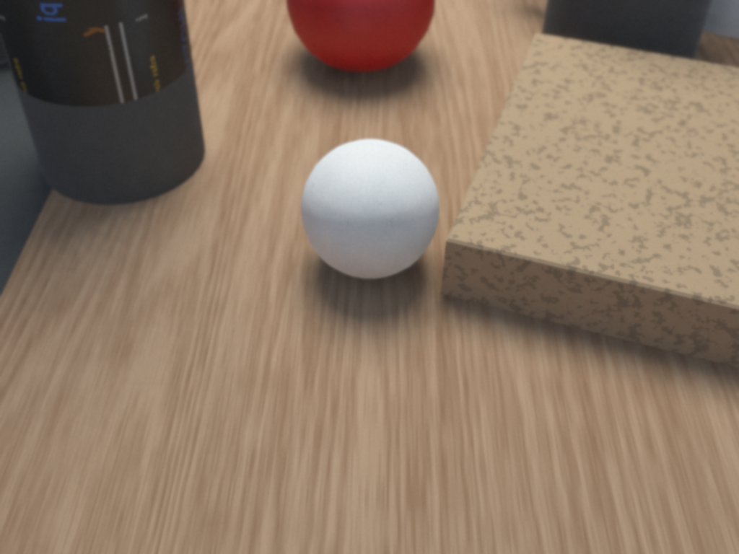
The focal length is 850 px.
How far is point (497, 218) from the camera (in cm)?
25.7
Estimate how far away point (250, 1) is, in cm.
41.2
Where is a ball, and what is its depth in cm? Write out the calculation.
Pixel: (370, 208)
Opposite edges: (339, 270), (401, 147)
Span in the image = √((401 - 339)² + (270 - 147)²) = 138 px
Actual span ≈ 4.1 cm
Depth = focal length · actual span / span in the image = 850 · 4.1 / 138 = 25.3 cm
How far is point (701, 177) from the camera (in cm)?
27.4
